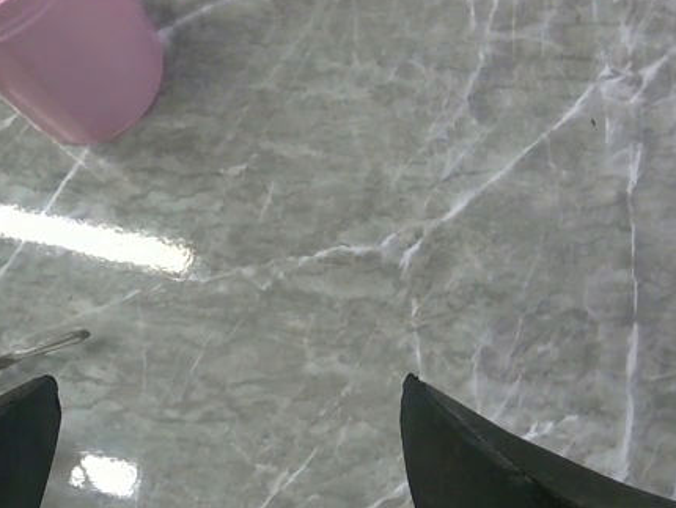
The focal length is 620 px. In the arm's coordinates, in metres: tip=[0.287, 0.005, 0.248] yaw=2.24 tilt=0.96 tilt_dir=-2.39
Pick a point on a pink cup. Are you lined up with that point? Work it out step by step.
Pink cup: at (41, 19)
Where the gripper would land if lowered straight down: (286, 375)
Offset right in the picture ~ -0.101 m
Offset up in the picture ~ 0.159 m
Picture right, in the arm's axes = (cos(yaw), sin(yaw)) = (cos(2.24), sin(2.24)) = (-0.620, 0.784)
Picture up, in the arm's axes = (-sin(yaw), cos(yaw)) = (-0.784, -0.620)
Move = offset right * picture right + offset up * picture up = -0.101 * (-0.620, 0.784) + 0.159 * (-0.784, -0.620) = (-0.062, -0.178) m
Goal = tip + move = (0.287, 0.005) + (-0.062, -0.178) = (0.225, -0.173) m
Length of the move = sqrt((-0.062)**2 + (-0.178)**2) = 0.188 m
Lined up (within 0.02 m)? 0.188 >= 0.02, so no
